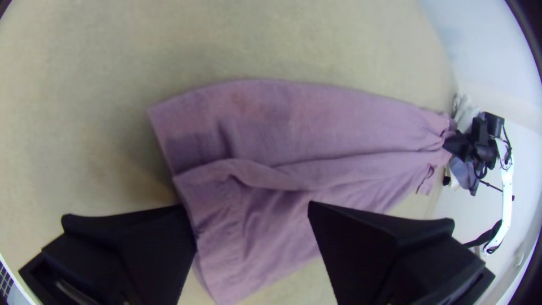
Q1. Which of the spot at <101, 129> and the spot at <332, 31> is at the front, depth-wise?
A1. The spot at <101, 129>.

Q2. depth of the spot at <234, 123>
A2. 3.9 in.

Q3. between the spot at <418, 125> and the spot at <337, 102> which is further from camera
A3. The spot at <418, 125>.

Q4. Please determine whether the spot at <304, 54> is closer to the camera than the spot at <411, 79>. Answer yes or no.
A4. Yes.

